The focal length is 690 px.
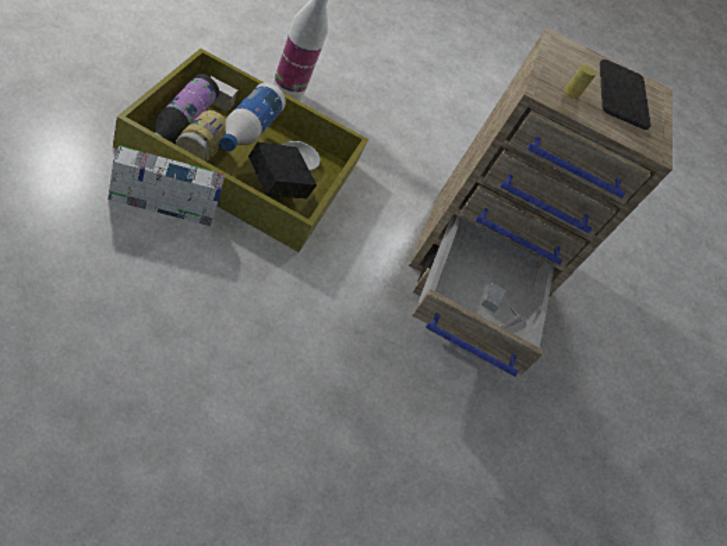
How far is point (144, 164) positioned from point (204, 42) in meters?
0.545

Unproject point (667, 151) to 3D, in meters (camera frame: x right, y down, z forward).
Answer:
(0.447, -0.182, 1.062)

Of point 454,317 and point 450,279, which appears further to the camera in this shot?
point 450,279

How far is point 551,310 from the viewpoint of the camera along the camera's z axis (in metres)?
1.388

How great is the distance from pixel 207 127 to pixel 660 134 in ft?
2.481

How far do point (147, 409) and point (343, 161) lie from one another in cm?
69.6

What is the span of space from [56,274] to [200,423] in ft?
1.069

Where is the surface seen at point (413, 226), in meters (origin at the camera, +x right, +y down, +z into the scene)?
(0.098, -0.093, 1.392)

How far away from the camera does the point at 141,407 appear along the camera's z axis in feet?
3.120

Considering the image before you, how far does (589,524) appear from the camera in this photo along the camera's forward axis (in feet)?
3.671

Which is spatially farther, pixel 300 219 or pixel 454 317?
pixel 300 219

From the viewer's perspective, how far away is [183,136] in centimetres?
121.8

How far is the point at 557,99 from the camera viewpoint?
1046 mm

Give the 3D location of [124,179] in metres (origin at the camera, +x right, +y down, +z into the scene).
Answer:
(-0.400, -0.156, 1.110)

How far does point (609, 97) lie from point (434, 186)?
47.2cm

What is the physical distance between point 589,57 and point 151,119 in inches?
31.68

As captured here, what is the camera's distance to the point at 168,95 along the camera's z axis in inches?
51.97

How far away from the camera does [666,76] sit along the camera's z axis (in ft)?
7.456

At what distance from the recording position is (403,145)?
154.7 cm

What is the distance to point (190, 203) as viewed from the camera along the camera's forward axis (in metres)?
1.151
